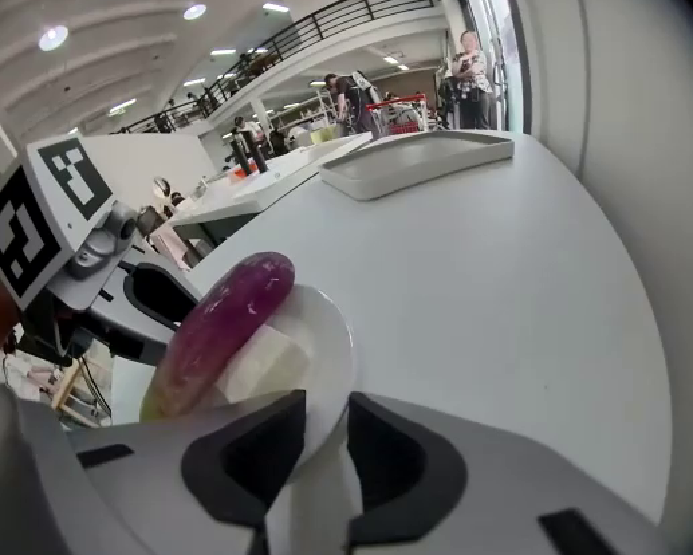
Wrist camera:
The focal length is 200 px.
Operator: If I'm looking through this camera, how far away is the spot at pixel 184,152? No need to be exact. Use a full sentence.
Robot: From where the picture was taken, the spot at pixel 184,152 is about 140 in away.
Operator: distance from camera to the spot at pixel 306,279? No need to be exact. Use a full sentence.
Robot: The spot at pixel 306,279 has a depth from the camera of 8 in.
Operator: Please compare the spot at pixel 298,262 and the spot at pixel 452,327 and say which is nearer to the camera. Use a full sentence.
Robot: The spot at pixel 298,262 and the spot at pixel 452,327 differ in depth, and the closer of them is the spot at pixel 452,327.
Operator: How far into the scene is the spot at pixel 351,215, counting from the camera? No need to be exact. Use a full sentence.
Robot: The estimated depth of the spot at pixel 351,215 from the camera is 11 in.
